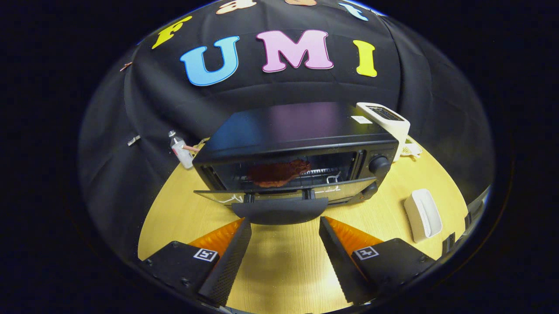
The camera is separated from the toaster oven at pixel [301, 127] by 0.222 meters.
The camera is separated from the point at [270, 141] by 0.198 meters.
The camera is separated from the point at [217, 233] by 0.101 meters.
The camera is separated from the point at [220, 186] by 0.232 meters.
